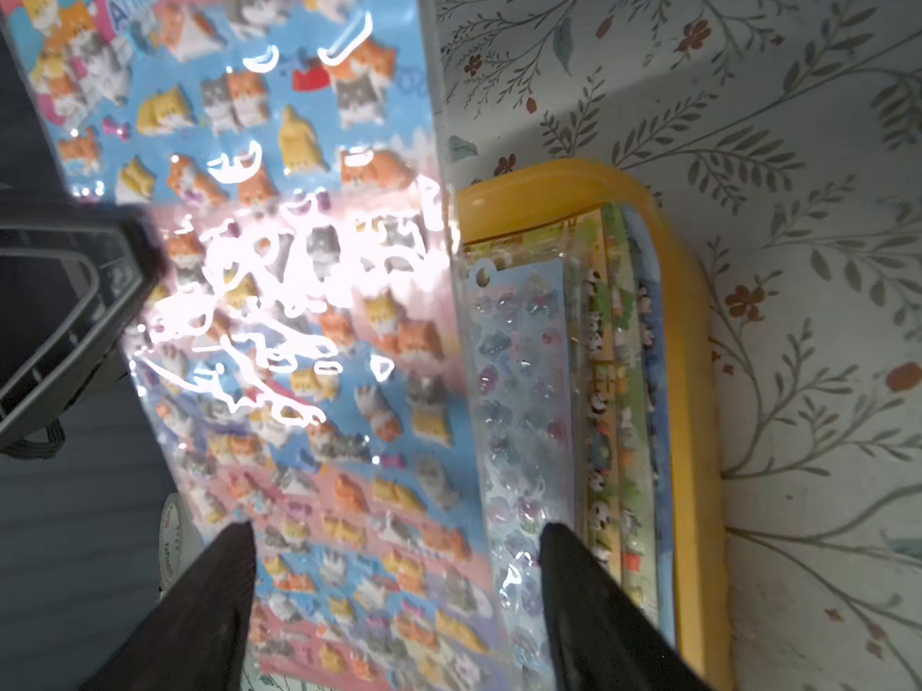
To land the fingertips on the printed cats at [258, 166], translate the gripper 0.031 meters left, 0.064 meters up and 0.038 meters forward.
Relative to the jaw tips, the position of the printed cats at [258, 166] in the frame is higher.
